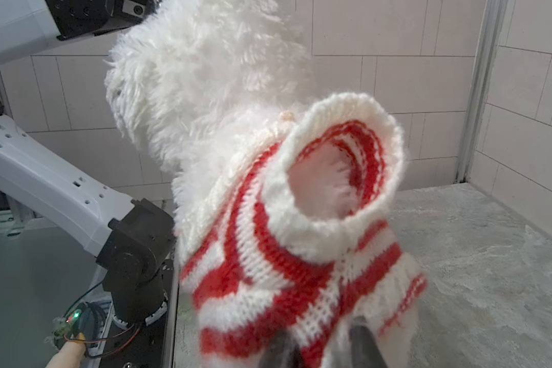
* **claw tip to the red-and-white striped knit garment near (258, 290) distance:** 0.8 in.
